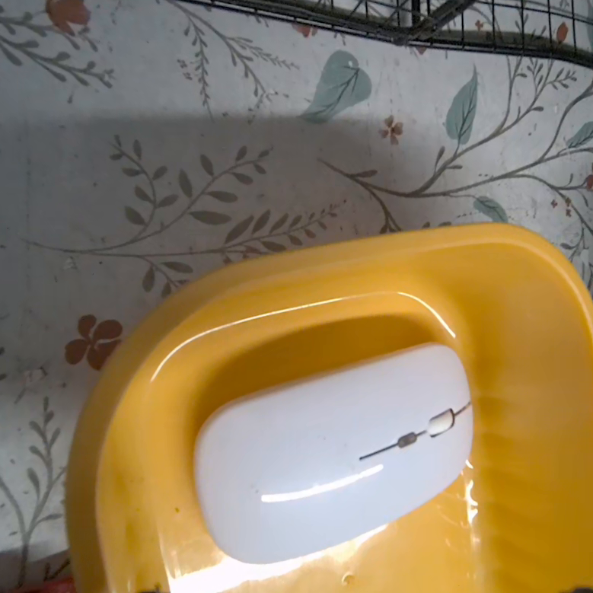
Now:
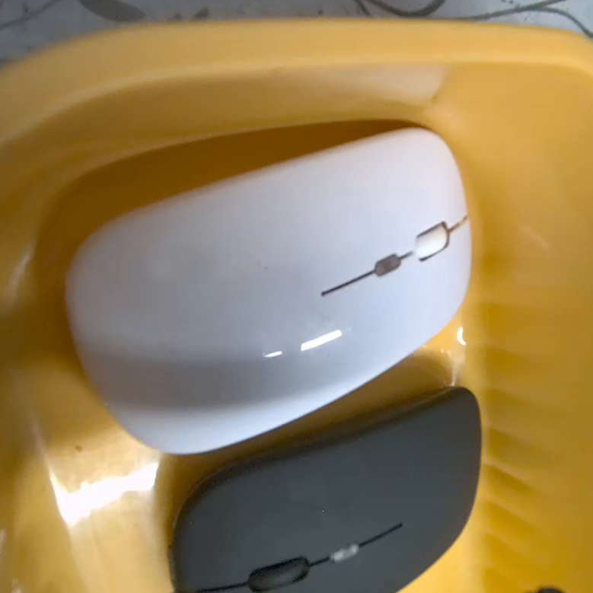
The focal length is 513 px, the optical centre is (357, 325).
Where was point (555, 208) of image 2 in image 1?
[521, 325]
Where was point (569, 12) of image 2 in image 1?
[535, 175]
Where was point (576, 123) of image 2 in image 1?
[520, 270]
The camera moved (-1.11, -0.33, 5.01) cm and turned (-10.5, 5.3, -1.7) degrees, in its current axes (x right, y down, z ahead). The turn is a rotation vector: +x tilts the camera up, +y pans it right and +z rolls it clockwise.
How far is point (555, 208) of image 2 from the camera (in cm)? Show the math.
Match in image 1: (521, 325)
Lens distortion: small, but non-square pixels can throw off triangulation
Depth ≈ 14.2 cm
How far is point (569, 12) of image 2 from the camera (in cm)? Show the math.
Match in image 1: (535, 175)
Lens distortion: small, but non-square pixels can throw off triangulation
Depth ≈ 18.3 cm
